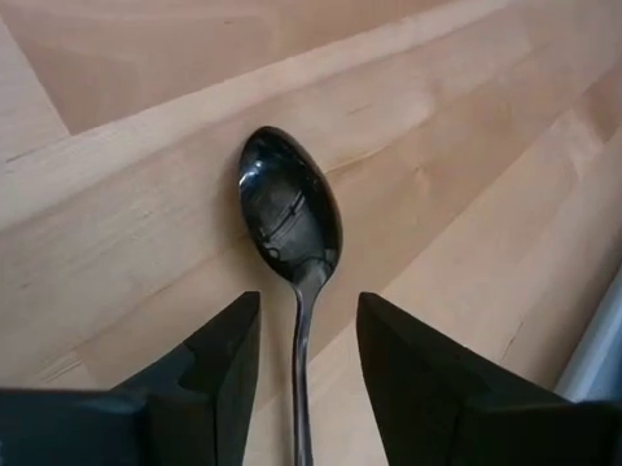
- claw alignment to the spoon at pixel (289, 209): 0.1 inches left / 0.7 inches up
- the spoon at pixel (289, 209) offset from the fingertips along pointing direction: 1.4 inches
